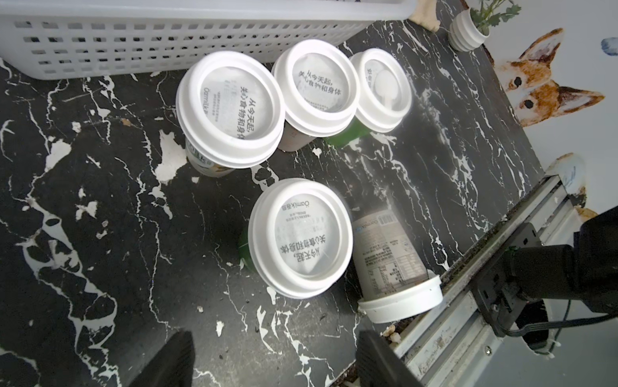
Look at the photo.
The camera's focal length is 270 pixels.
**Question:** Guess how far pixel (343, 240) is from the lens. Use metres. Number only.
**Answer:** 0.184

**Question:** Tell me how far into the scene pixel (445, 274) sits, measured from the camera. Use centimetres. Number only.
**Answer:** 34.8

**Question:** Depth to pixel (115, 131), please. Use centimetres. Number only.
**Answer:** 18.8

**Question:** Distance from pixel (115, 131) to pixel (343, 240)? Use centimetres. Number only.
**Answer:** 18.5

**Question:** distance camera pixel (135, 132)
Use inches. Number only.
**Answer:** 7.7

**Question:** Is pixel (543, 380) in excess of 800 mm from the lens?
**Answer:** Nope

